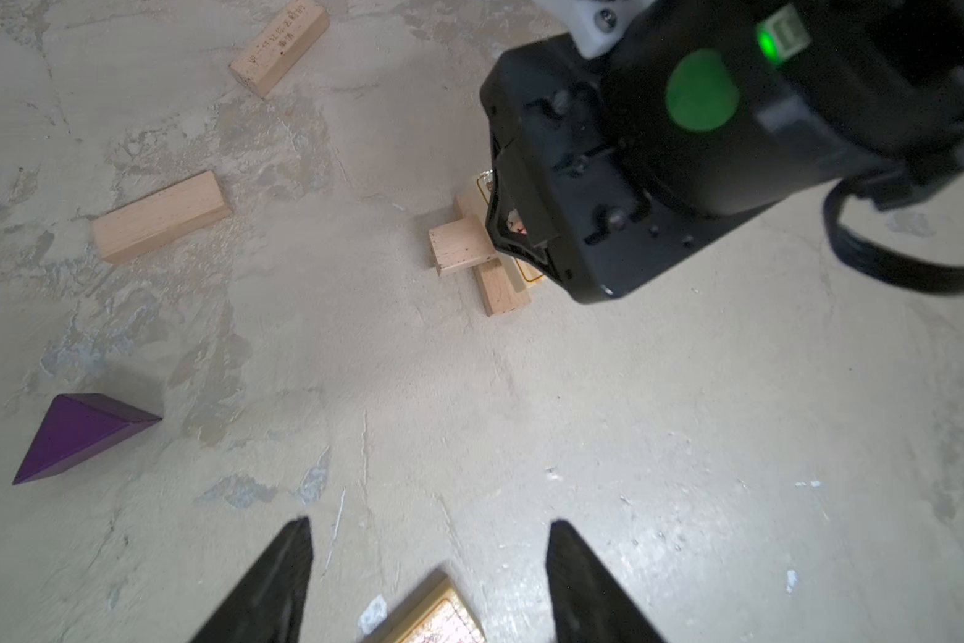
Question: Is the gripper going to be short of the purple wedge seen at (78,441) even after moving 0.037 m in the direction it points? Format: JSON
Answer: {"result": true}

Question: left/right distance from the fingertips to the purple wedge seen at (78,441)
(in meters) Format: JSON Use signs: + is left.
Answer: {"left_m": 0.170}

